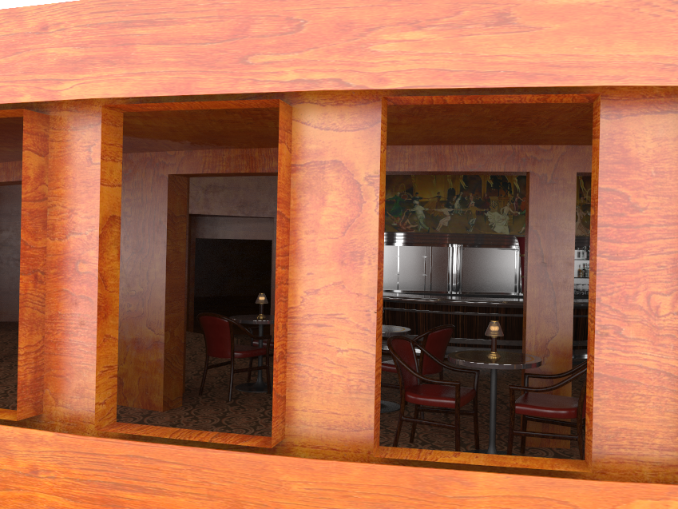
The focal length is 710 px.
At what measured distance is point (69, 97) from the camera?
314 cm

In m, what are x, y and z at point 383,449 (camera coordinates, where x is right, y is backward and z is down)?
(0.19, -2.93, 0.81)

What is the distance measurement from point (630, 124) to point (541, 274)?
8.39 feet

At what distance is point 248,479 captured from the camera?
2.90 meters

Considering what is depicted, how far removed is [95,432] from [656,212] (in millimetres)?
2667

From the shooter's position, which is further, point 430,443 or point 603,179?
point 430,443

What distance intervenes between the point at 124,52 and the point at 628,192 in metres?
2.18

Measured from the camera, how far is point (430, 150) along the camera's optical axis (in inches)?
212

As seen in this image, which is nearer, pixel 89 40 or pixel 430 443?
pixel 89 40

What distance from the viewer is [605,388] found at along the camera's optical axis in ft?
9.21

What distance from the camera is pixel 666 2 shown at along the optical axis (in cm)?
256

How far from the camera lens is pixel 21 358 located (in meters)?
3.33

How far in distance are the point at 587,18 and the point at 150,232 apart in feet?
14.8

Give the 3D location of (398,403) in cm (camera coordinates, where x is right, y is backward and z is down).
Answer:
(57, -668, 140)

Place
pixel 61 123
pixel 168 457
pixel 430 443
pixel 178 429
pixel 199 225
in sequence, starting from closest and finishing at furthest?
pixel 168 457
pixel 178 429
pixel 61 123
pixel 430 443
pixel 199 225

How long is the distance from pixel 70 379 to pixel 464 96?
224 centimetres

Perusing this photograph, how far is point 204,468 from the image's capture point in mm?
2955

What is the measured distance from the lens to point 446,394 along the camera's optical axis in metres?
4.92

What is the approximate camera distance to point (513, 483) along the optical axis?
266cm

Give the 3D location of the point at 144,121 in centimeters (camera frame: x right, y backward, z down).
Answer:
(-128, -468, -87)

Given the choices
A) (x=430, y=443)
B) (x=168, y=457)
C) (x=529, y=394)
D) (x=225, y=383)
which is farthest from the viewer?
(x=225, y=383)

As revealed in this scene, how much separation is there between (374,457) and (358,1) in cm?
186

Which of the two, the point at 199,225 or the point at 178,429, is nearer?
the point at 178,429
